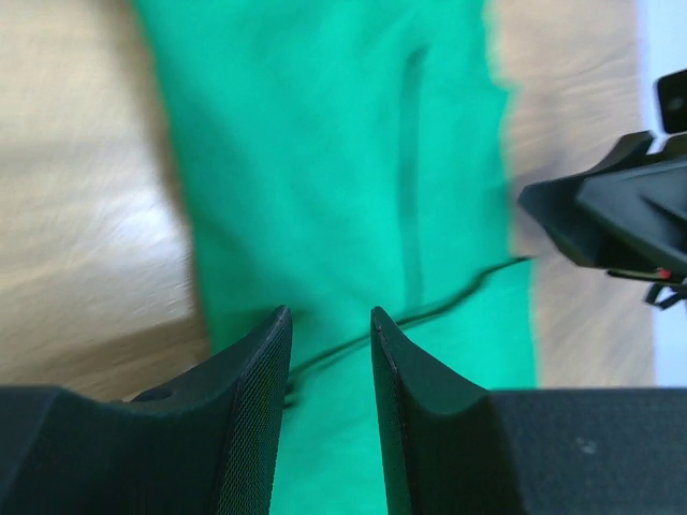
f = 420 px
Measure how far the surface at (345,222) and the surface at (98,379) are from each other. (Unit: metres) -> 0.108
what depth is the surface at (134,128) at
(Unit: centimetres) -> 13.5
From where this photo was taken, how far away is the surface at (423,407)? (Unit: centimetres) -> 6.3
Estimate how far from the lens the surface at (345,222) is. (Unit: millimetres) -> 184
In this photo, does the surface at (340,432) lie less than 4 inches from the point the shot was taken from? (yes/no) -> no
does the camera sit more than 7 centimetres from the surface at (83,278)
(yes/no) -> yes
